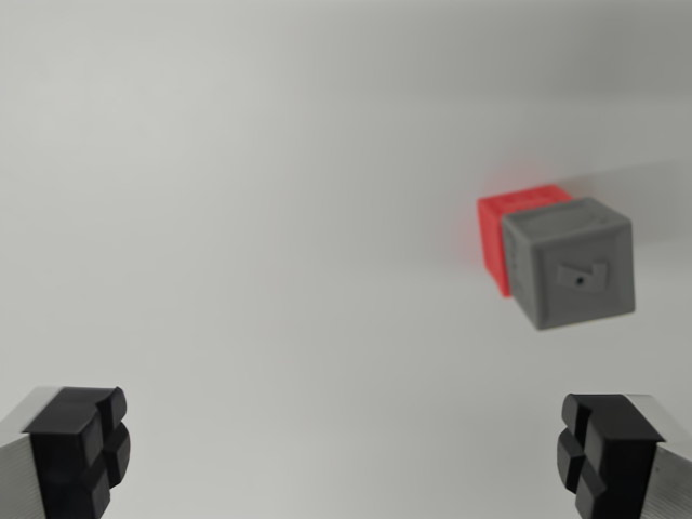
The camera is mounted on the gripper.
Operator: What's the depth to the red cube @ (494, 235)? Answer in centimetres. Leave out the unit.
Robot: 36.0
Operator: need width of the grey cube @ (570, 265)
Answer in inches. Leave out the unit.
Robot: 2.8
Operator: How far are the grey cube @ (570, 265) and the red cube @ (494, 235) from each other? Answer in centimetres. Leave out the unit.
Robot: 6.8
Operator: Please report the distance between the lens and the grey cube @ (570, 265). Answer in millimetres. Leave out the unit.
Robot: 300
